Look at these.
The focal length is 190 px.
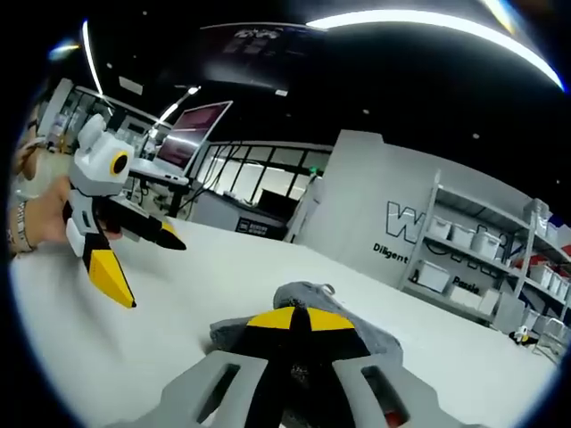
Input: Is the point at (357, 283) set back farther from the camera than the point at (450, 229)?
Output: no
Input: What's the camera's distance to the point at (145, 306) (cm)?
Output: I'd estimate 14 cm.
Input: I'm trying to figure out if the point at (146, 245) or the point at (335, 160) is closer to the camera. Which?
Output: The point at (146, 245) is closest.
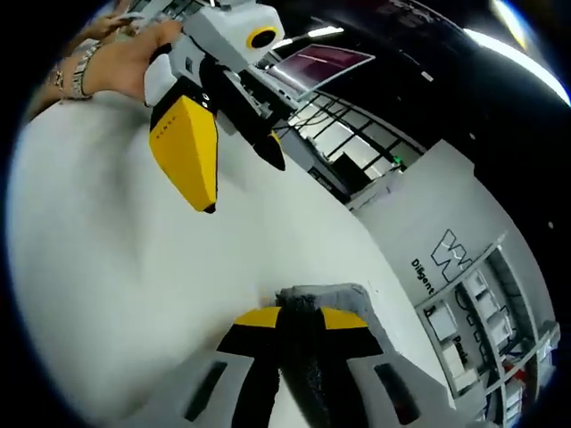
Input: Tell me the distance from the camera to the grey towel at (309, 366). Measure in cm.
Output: 10 cm from the camera.
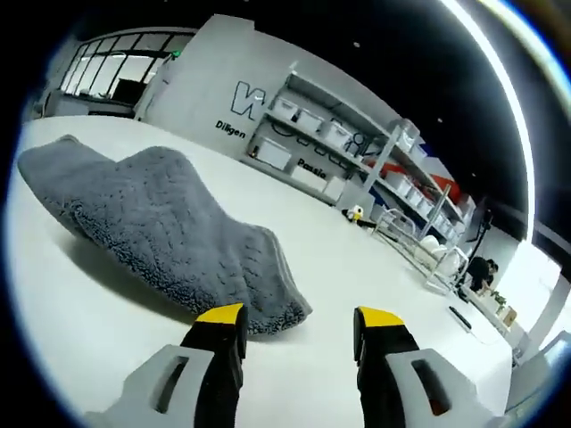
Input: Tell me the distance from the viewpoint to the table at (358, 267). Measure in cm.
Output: Approximately 38 cm.
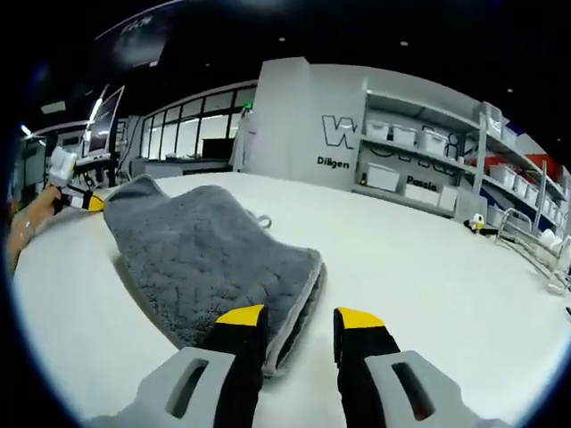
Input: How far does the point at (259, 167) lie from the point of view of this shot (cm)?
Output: Somewhere near 278 cm.
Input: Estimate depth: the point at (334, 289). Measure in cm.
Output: I'd say 19 cm.
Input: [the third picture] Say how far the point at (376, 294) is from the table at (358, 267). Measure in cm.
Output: Roughly 9 cm in a straight line.
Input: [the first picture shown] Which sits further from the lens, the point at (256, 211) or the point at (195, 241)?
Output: the point at (256, 211)
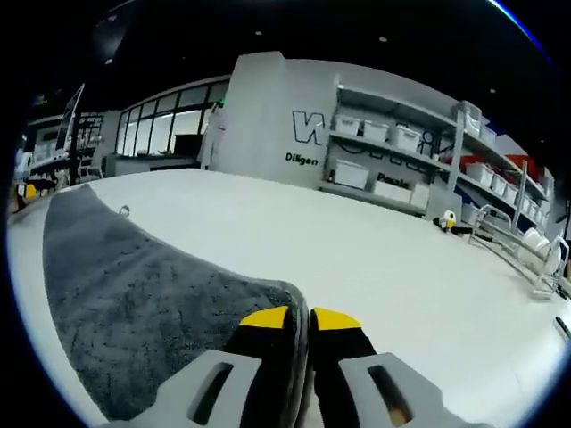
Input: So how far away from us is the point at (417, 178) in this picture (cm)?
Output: Maybe 217 cm.
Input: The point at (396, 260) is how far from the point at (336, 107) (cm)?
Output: ~237 cm
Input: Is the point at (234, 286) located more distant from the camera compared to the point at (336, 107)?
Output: no
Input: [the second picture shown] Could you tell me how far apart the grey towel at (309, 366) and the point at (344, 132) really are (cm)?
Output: That's roughly 514 cm.
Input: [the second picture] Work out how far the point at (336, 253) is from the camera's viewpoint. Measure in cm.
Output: Estimated at 33 cm.
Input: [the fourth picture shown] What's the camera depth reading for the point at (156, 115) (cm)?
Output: Approximately 425 cm.
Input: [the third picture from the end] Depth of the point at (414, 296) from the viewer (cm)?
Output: About 39 cm from the camera.
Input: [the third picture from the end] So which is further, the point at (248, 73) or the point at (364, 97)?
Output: the point at (364, 97)
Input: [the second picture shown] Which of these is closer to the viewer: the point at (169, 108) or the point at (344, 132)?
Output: Looks like the point at (169, 108).
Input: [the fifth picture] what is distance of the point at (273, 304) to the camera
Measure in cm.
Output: Depth: 13 cm.
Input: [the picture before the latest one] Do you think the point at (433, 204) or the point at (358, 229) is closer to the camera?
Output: The point at (358, 229) is closest.
